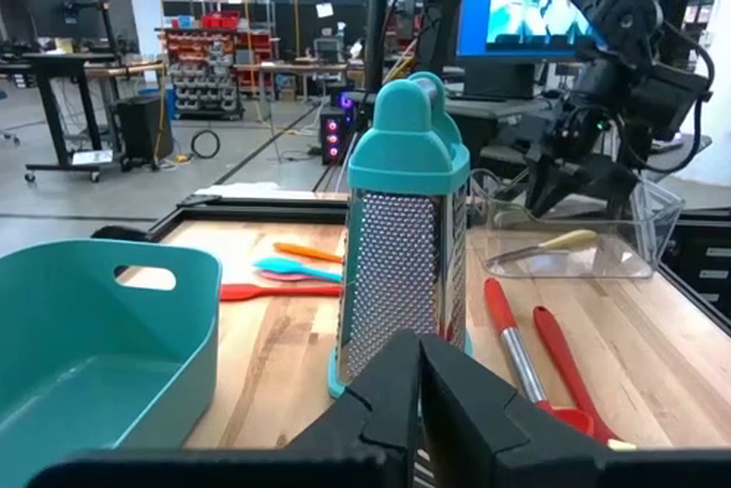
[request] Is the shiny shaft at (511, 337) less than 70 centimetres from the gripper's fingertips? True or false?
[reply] True
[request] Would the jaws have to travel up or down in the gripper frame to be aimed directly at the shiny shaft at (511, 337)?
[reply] Down
